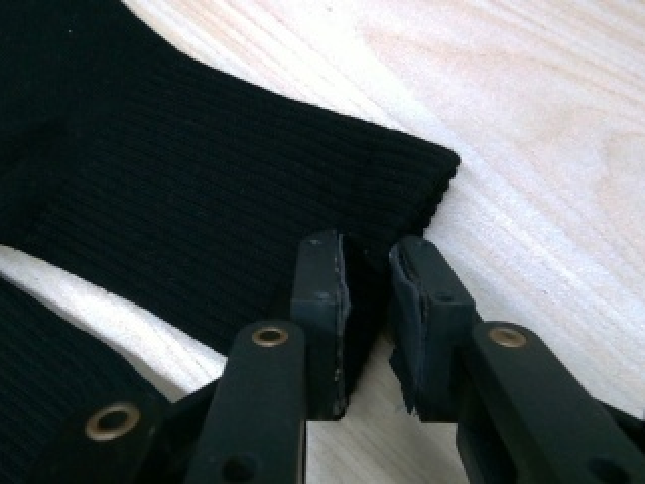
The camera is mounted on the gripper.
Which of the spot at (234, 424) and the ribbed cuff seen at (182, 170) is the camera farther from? the ribbed cuff seen at (182, 170)
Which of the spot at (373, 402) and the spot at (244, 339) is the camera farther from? the spot at (373, 402)
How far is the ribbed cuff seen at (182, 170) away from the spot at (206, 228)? 2.0cm
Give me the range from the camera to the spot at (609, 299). 10.8cm
